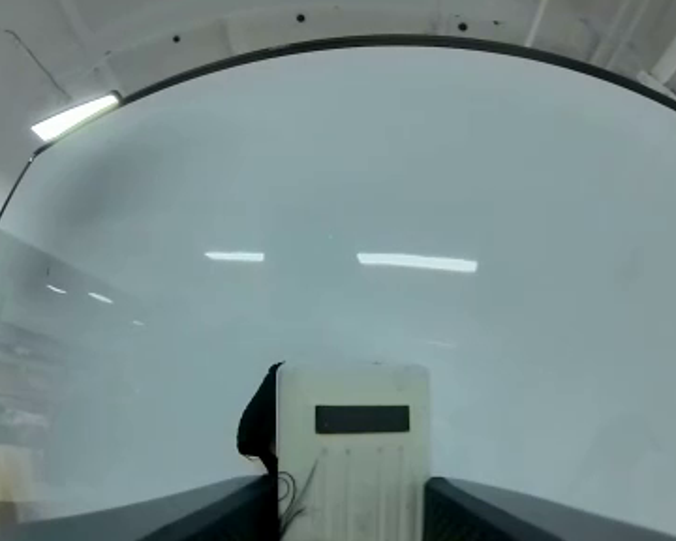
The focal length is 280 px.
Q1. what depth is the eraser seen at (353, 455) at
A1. 77 mm.

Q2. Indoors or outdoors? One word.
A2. Indoors

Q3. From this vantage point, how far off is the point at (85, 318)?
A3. 177 mm.

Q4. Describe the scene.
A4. A large, glossy, pale board with a dark edge fills most of the view, reflecting some lights. At the bottom, a cream block with a dark rectangle on it sits between two dark gripper jaws, with something black beside it. A bright light fixture is visible at the upper left.

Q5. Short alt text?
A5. Gripper view of a glossy white board

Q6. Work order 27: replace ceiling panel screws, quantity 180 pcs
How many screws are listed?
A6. 180 pcs

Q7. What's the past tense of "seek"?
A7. Sought

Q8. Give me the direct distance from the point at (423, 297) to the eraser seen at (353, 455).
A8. 81 mm.

